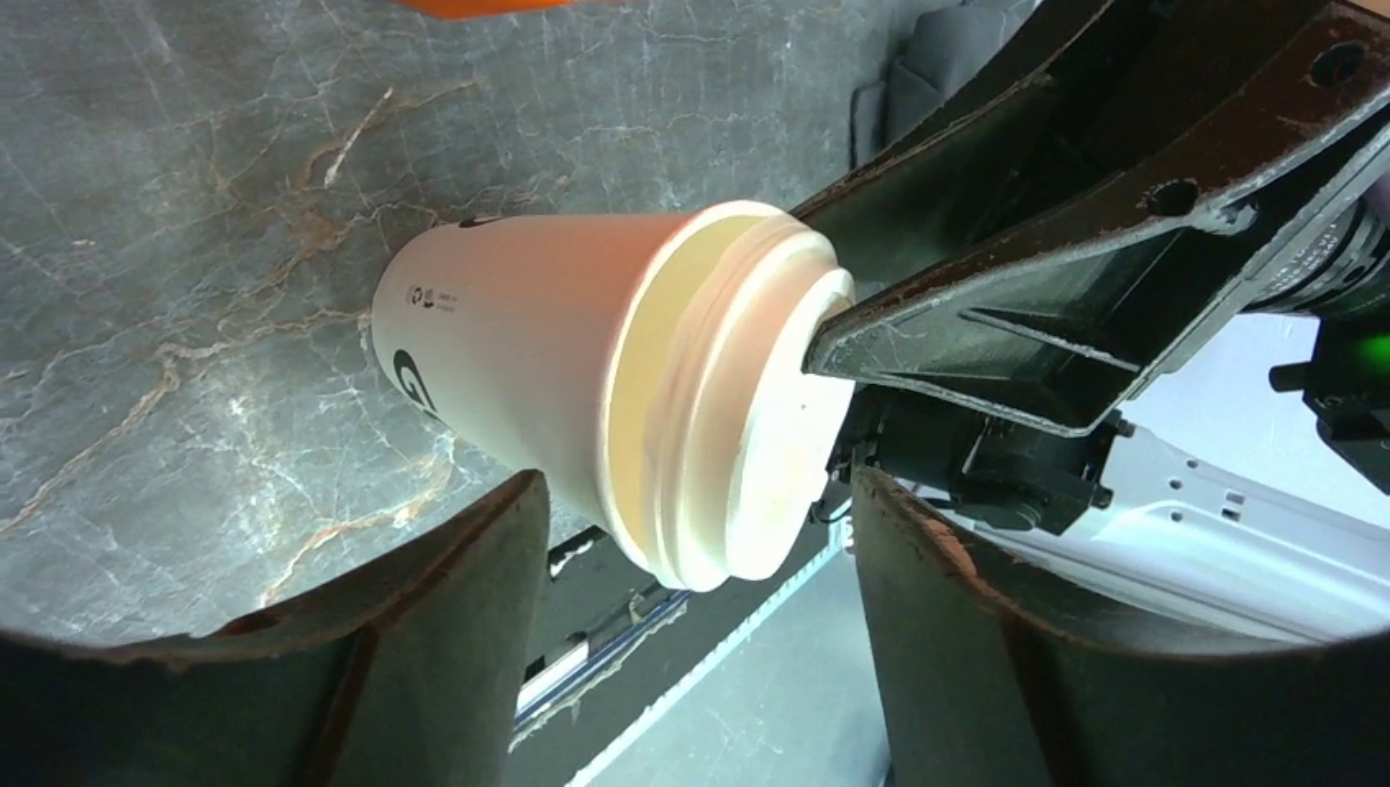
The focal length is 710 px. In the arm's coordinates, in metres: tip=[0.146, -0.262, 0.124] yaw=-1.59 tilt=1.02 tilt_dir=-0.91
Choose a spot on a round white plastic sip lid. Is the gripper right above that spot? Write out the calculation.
Round white plastic sip lid: pixel (744, 418)
Going straight down, the gripper lands at: (697, 484)
Offset right in the image ≈ 0.000 m
Offset up in the image ≈ 0.017 m
Image right, in the arm's axes = (cos(yaw), sin(yaw)) = (cos(-1.59), sin(-1.59)) = (-0.019, -1.000)
Image up, in the arm's axes = (-sin(yaw), cos(yaw)) = (1.000, -0.019)
Move = offset right · image right + offset up · image up = 0.000 · (-0.019, -1.000) + 0.017 · (1.000, -0.019) = (0.017, 0.000) m
Goal = tip + move = (0.146, -0.262) + (0.017, 0.000) = (0.163, -0.262) m
Distance to move = √(0.017² + 0.000²) = 0.017 m
Lined up (within 0.02 m)? 0.017 < 0.02, so yes
